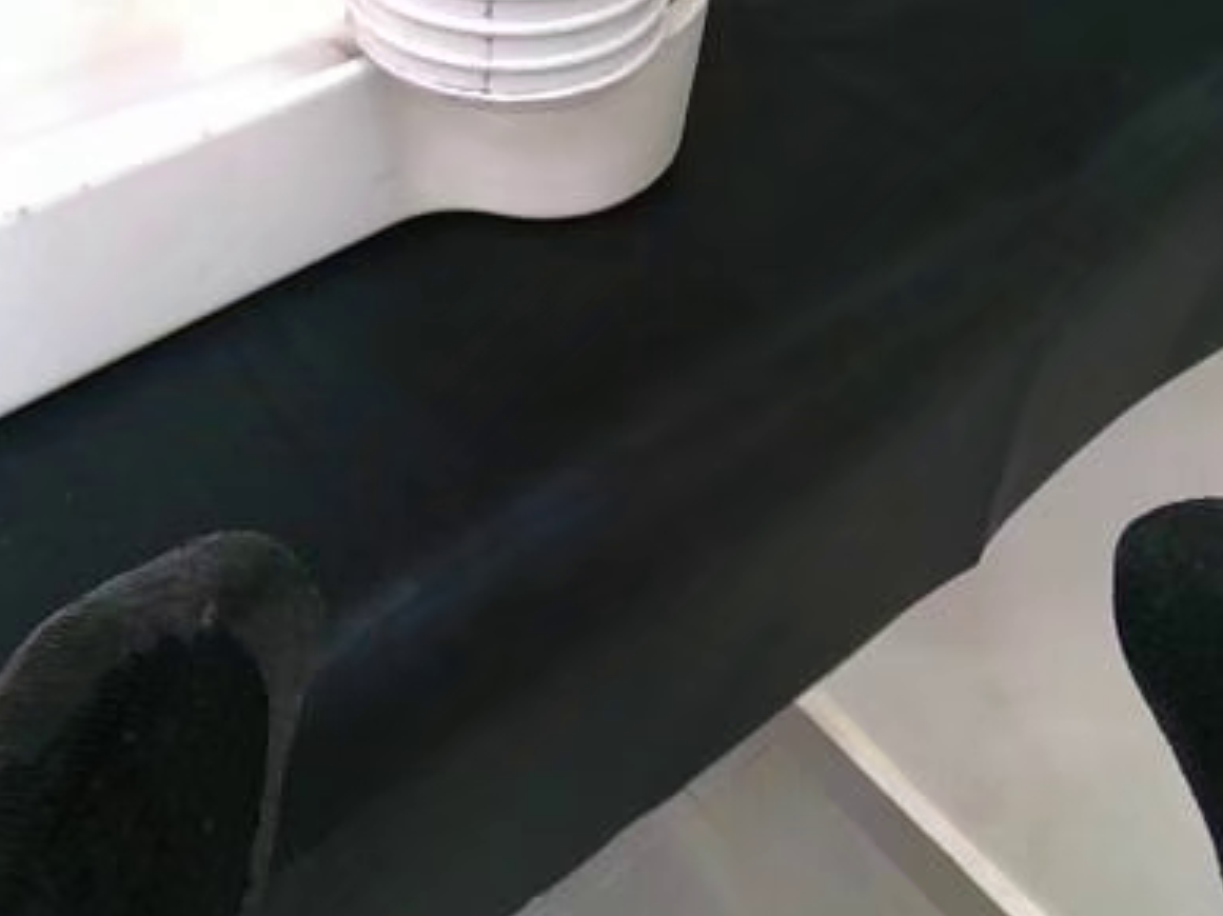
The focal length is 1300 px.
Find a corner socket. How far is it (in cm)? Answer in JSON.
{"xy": [526, 115], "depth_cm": 22.6}
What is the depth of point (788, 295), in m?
0.243
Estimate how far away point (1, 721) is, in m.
0.069
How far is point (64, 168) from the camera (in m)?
0.185
